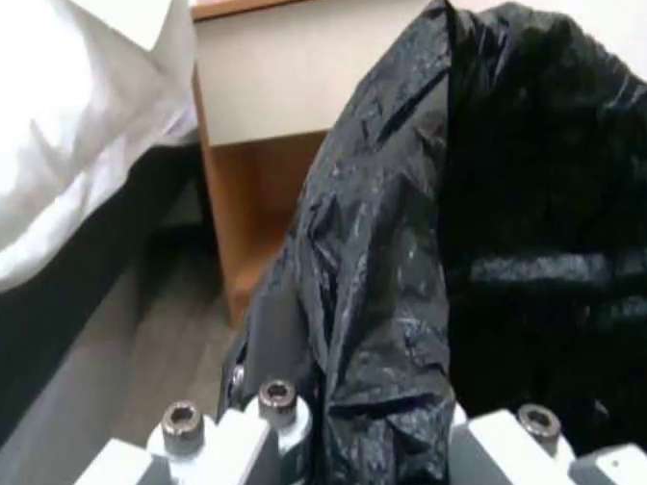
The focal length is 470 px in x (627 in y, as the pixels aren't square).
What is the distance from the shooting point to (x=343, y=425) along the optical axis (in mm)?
97

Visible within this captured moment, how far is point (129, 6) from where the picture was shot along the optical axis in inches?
17.89

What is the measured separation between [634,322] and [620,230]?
1.21 inches

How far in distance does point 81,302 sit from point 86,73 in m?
0.20

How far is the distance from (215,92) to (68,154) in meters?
0.32

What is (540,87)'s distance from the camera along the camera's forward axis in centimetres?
18.0

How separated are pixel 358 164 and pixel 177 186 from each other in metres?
0.78

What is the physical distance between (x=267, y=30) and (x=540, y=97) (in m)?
0.57

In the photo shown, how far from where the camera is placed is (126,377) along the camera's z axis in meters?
0.78

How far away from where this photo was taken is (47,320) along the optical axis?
46.6 centimetres

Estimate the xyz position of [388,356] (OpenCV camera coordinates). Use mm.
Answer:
(14, 19, 104)

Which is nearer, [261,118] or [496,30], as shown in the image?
[496,30]

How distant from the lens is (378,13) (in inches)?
26.61

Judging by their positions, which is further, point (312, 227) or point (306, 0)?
point (306, 0)

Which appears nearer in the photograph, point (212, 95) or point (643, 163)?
point (643, 163)

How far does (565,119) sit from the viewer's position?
0.613 feet

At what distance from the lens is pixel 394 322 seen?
0.11 m

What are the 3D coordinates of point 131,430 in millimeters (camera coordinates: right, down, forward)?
(-302, 221, 699)

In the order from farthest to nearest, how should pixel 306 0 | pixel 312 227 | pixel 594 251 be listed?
pixel 306 0, pixel 594 251, pixel 312 227

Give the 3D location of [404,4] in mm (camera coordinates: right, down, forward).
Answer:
(110, -245, 671)

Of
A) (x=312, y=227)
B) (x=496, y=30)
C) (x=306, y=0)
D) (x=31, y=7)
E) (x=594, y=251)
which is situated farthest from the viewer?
(x=306, y=0)

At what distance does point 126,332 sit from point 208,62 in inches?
15.40

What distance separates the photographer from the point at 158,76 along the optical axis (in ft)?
1.95
